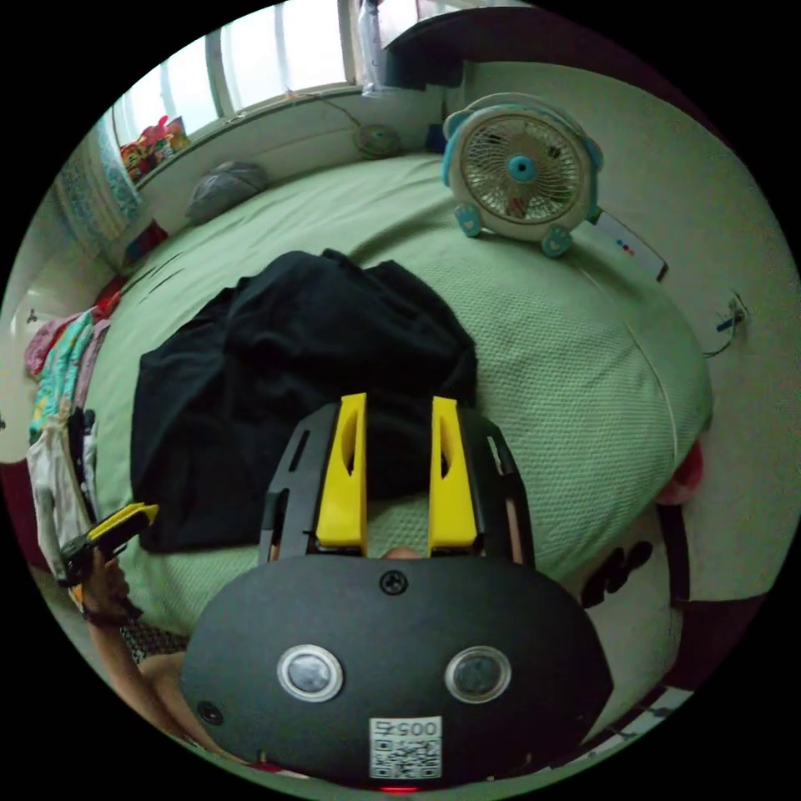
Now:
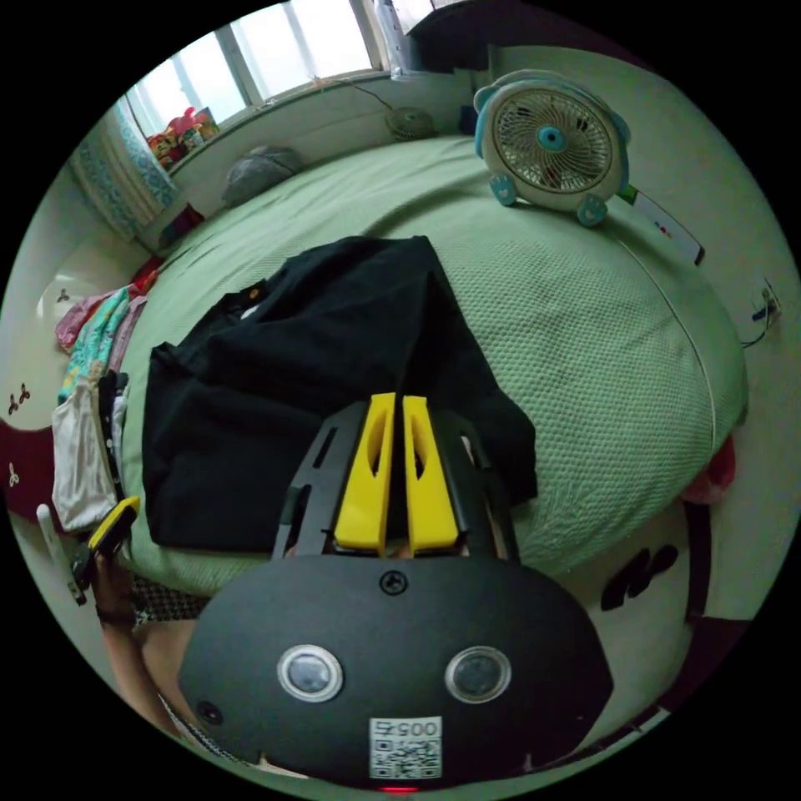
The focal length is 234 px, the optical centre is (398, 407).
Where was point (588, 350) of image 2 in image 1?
[550, 391]
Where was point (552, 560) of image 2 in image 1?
hidden
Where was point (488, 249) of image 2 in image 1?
[453, 289]
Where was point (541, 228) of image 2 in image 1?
[506, 261]
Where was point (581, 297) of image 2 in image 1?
[544, 336]
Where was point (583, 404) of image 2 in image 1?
[545, 447]
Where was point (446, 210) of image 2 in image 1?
[412, 244]
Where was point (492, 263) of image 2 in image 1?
[457, 305]
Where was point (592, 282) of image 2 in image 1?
[556, 318]
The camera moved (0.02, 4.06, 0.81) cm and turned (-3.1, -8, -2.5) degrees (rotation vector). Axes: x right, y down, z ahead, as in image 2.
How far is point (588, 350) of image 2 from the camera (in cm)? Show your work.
In image 1: (550, 391)
Lens distortion: too large to triangulate
Estimated depth ~ 20.3 cm
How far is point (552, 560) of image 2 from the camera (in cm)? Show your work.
In image 1: hidden, so can't triangulate
Estimated depth ~ 16.2 cm
